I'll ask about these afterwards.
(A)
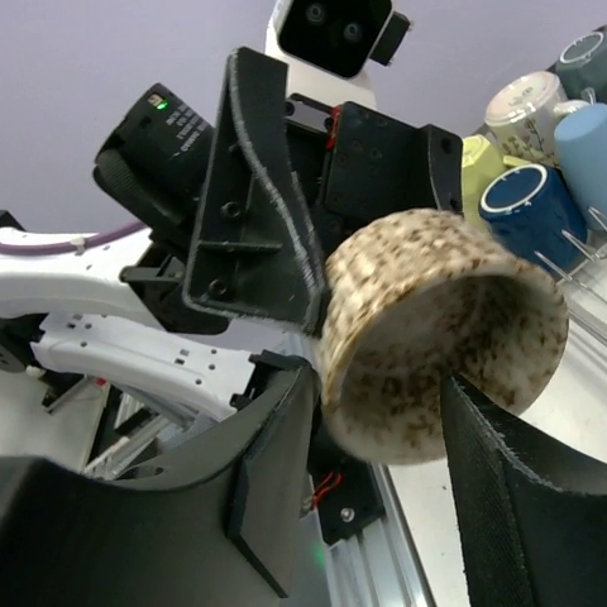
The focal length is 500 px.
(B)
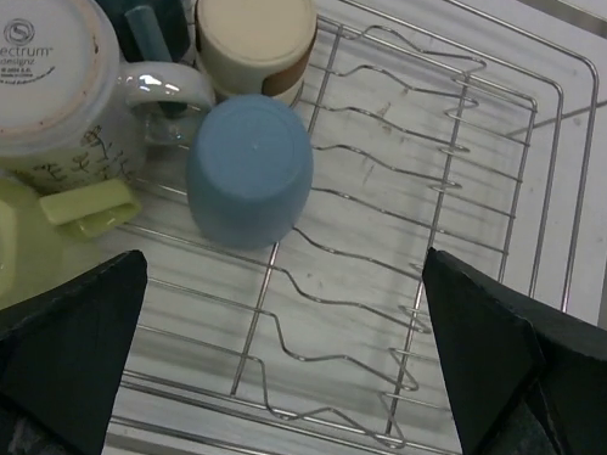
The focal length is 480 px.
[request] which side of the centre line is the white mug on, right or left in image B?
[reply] Left
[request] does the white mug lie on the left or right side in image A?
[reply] Right
